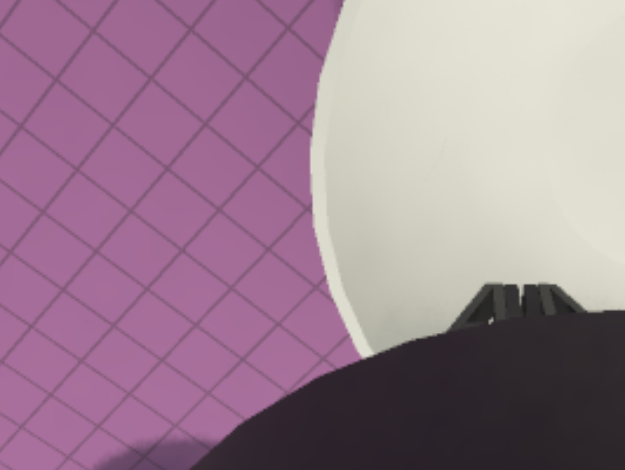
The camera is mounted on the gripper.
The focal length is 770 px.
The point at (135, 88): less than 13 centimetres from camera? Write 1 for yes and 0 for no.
0
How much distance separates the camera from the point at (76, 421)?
26.4 centimetres.
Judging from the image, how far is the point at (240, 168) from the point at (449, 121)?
6.1 centimetres.
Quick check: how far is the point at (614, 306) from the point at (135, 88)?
14.3 centimetres.
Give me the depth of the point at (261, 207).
22.1 centimetres.
